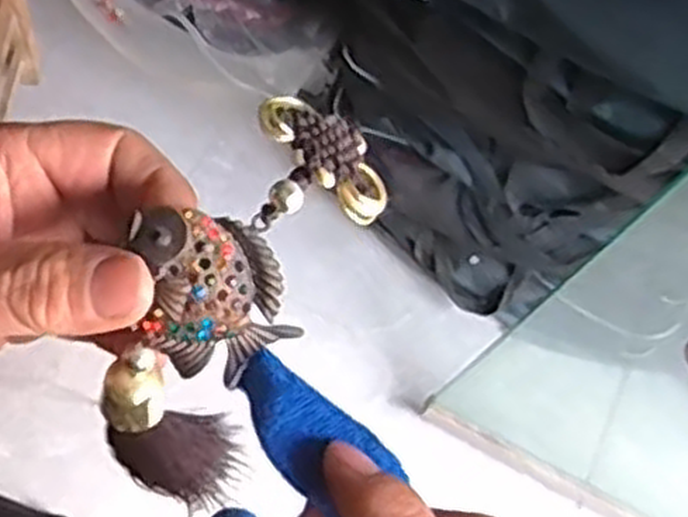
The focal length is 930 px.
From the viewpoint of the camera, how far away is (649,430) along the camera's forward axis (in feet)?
5.667

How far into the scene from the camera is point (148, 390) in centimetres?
27.6

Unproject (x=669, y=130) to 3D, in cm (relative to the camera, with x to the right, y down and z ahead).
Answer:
(37.2, -15.2, 113.5)

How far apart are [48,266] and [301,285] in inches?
57.02

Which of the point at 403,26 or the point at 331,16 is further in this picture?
the point at 331,16

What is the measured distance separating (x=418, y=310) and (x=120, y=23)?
0.739 m

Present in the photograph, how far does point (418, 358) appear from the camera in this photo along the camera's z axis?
5.283ft

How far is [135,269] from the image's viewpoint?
0.245 m

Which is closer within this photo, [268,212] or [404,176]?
[268,212]

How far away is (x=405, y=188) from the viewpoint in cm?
159.0

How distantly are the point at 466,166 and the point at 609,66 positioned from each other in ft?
1.252

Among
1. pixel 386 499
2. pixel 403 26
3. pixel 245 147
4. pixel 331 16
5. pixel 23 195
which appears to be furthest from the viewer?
pixel 245 147

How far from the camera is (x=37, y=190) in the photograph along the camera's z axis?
0.275 meters

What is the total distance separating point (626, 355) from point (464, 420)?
0.322 m

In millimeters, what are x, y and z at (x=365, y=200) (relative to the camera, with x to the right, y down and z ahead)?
(6, -17, 279)

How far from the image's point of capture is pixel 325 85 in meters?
1.638

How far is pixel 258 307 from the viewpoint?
0.271 meters

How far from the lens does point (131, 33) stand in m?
1.628

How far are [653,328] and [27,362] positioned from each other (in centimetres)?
101.5

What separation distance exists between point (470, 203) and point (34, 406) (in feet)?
2.553

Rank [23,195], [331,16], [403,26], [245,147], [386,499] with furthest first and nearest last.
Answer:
[245,147], [331,16], [403,26], [23,195], [386,499]

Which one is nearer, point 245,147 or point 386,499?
point 386,499

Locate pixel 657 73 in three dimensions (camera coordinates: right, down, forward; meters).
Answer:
(0.343, -0.207, 1.073)
